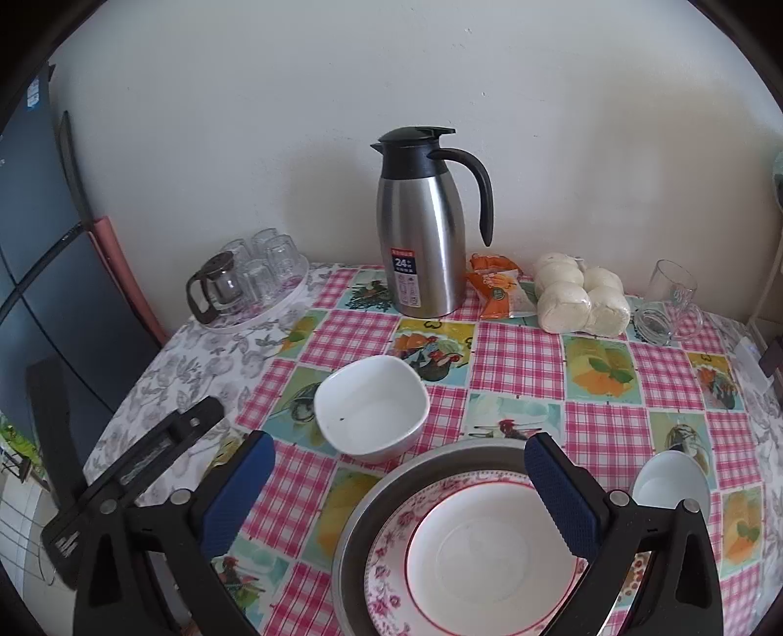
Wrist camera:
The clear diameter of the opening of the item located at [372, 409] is 107 millimeters.
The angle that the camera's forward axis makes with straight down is 50 degrees.
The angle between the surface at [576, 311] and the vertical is 0 degrees.
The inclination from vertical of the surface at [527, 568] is 82 degrees.
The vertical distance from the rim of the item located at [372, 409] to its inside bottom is 59 millimeters.
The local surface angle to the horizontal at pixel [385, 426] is 2 degrees.
